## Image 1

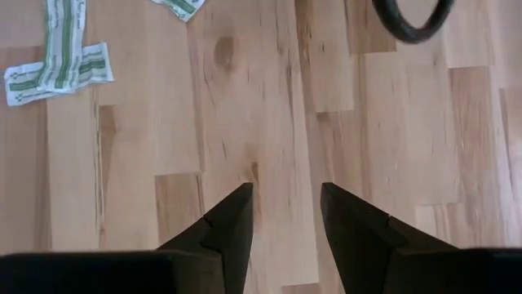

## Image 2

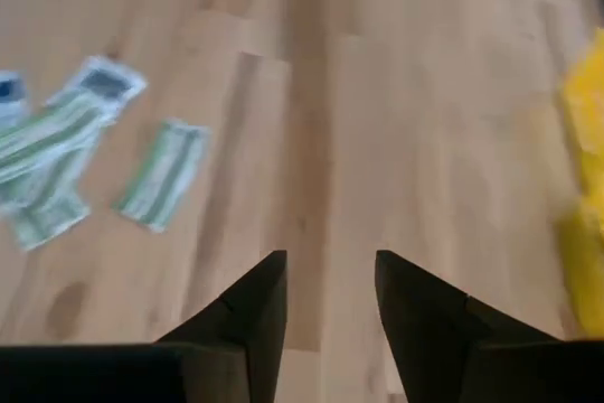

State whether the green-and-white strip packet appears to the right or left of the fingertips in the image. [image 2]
left
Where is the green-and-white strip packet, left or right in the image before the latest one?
left
